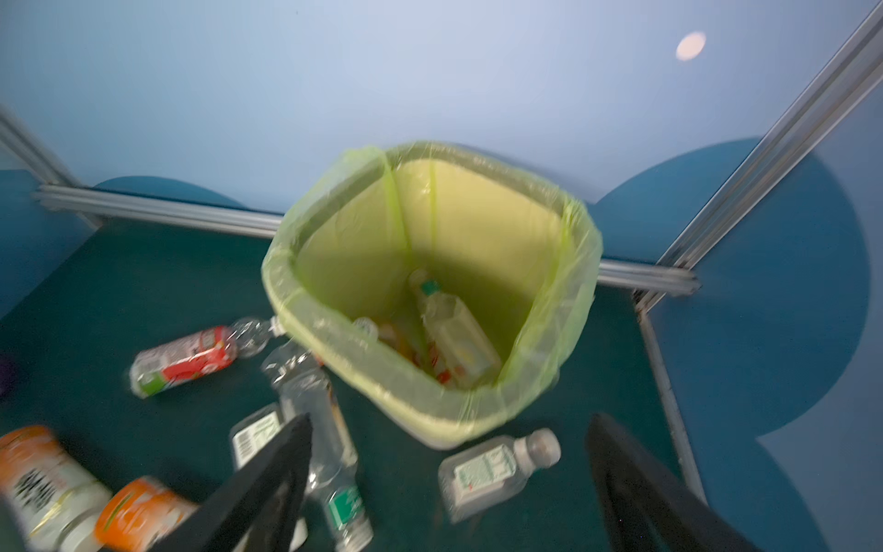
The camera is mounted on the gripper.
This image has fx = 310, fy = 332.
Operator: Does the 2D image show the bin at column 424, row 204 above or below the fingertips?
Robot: above
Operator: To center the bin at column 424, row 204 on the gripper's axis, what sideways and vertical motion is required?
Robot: left: 21 mm, down: 45 mm
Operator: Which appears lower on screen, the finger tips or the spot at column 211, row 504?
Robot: the spot at column 211, row 504
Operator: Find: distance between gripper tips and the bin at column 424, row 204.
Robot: 346 mm
